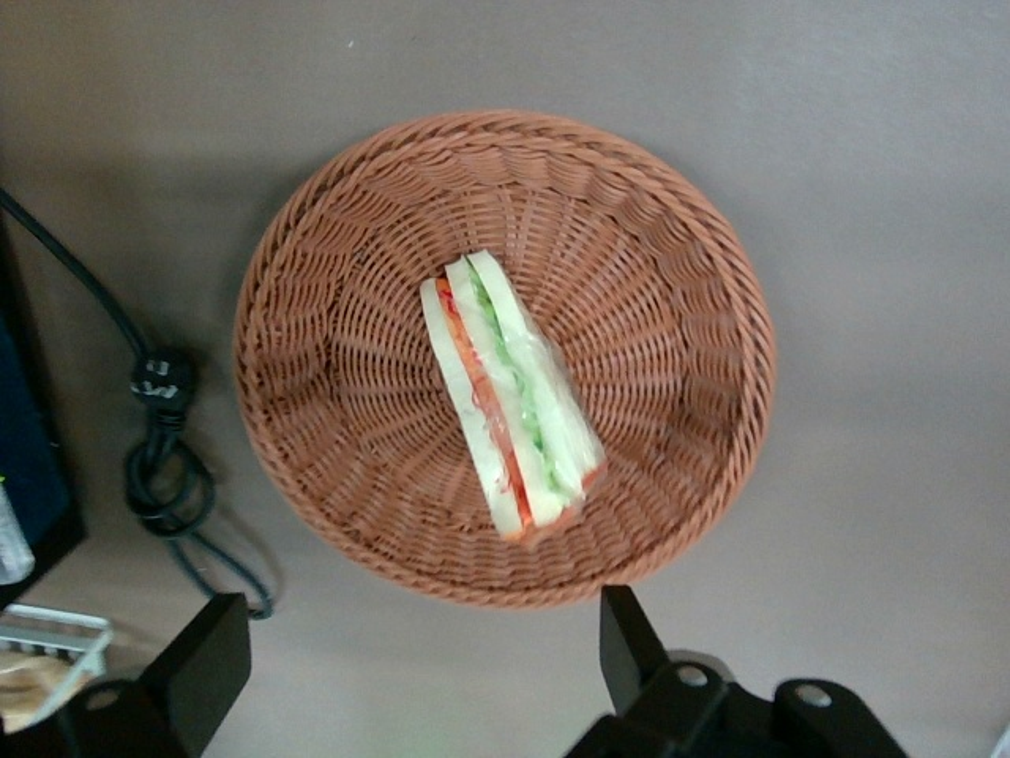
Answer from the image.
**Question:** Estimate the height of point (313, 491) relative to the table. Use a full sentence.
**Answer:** Measured up from the table, point (313, 491) is at 4.8 centimetres.

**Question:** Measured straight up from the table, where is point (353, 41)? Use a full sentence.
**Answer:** Point (353, 41) is 0.0 centimetres above the table.

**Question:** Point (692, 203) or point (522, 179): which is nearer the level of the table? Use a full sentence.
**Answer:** The one that's lower is point (522, 179).

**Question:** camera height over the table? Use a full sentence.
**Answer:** The camera is 35.6 centimetres above the table.

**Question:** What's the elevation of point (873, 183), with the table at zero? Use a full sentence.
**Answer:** Relative to the table, the height of point (873, 183) is 0.0 centimetres.

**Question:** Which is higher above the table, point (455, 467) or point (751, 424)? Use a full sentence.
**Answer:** The one that's higher is point (751, 424).

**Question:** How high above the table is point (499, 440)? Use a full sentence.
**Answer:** Point (499, 440) is 10.8 centimetres above the table.

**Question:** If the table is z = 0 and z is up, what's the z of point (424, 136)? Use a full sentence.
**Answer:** Measured up from the table, point (424, 136) is at 5.4 centimetres.

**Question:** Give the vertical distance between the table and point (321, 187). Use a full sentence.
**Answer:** Measured up from the table, point (321, 187) is at 5.1 centimetres.

